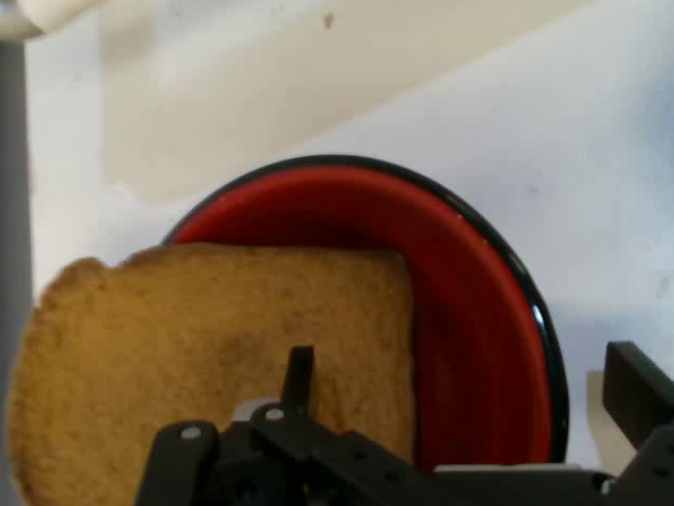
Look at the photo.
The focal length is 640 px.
the point at column 502, row 93 distance from lens = 24.2 cm.
the point at column 448, row 238 distance from the point at column 126, row 167 = 18.7 cm.
farther of the point at column 126, row 167 and the point at column 69, row 312 = The point at column 126, row 167.
the point at column 364, row 161 / the point at column 489, row 399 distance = 8.9 cm.
